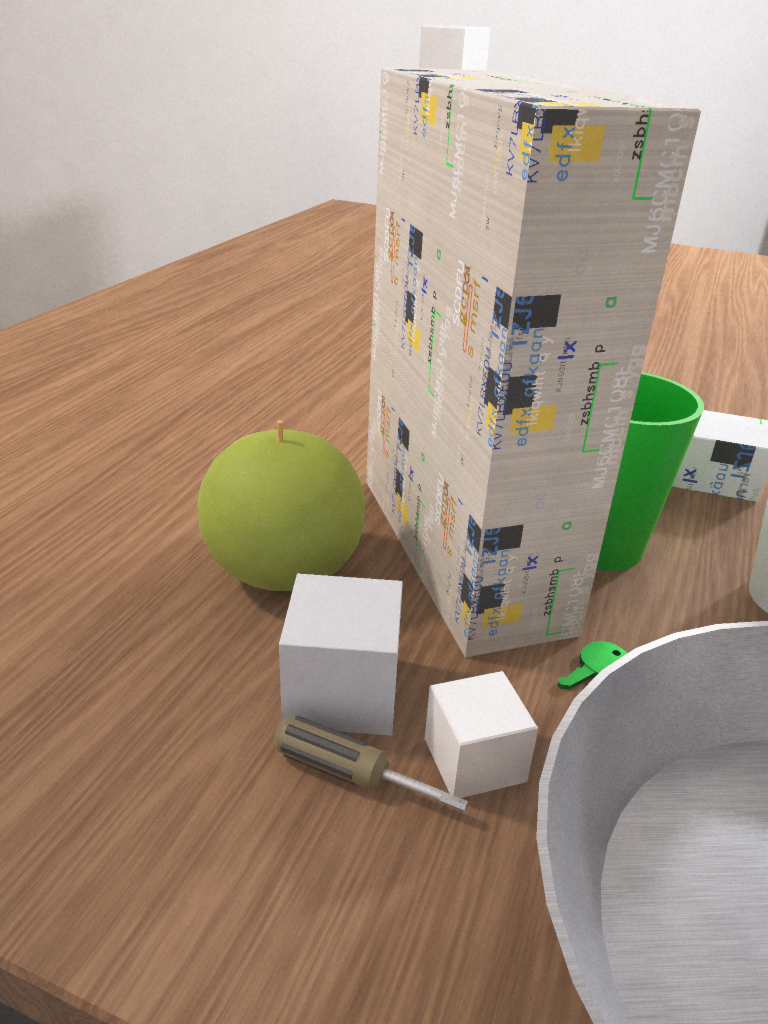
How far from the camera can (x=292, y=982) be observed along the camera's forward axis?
0.244m

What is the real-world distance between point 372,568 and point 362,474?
101 mm

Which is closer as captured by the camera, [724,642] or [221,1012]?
[221,1012]

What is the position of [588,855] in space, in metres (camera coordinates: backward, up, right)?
(-0.269, -0.116, 0.069)

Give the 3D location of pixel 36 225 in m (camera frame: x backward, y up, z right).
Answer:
(-2.438, 0.876, -1.063)

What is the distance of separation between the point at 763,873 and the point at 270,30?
101.97 inches

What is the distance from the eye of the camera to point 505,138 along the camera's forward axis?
0.269 metres

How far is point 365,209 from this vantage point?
1186mm

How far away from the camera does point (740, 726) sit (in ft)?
1.076

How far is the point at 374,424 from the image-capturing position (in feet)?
1.533

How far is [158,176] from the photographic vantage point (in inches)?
96.40

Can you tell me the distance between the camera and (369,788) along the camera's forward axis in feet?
0.982

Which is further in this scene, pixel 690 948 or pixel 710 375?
pixel 710 375

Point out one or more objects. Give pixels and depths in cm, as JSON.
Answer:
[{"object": "key", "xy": [592, 663], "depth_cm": 36.5}, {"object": "block", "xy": [479, 734], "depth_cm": 29.0}]

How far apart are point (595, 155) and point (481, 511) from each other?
0.453ft

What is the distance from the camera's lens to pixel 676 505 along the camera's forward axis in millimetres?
495

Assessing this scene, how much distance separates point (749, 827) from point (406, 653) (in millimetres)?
155

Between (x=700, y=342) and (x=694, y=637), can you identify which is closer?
(x=694, y=637)
